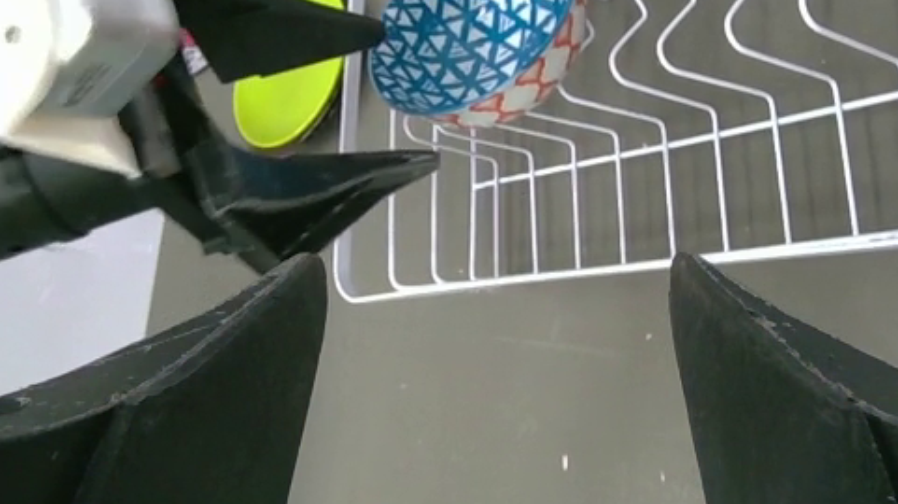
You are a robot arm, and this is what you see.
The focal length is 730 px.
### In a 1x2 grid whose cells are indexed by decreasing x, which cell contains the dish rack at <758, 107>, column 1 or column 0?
Column 0.

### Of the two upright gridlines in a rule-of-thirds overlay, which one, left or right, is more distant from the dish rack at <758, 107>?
Left.

